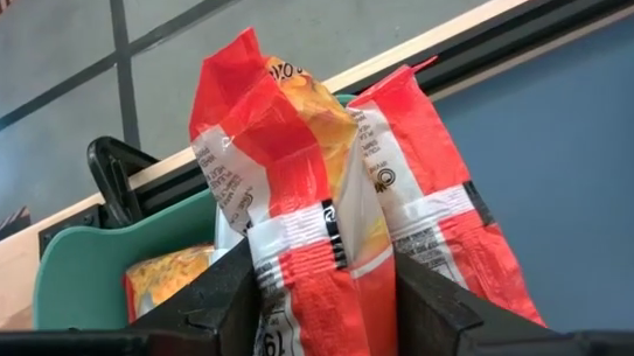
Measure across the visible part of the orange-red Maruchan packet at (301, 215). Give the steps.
Actual size ≈ 3.5 cm
Opposite edges: (237, 231), (376, 198)
Size in the image = √((376 − 237)² + (231 − 198)²) = 143 px
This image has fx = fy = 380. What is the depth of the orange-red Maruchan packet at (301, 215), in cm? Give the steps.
Depth = focal length × actual size / size in the image = 380 × 3.5 / 143 = 9.3 cm
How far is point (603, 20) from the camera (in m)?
0.200
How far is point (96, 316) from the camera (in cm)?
21.8
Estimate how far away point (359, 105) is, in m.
0.115
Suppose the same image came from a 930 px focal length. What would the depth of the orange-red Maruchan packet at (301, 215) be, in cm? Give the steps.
Depth = focal length × actual size / size in the image = 930 × 3.5 / 143 = 22.8 cm
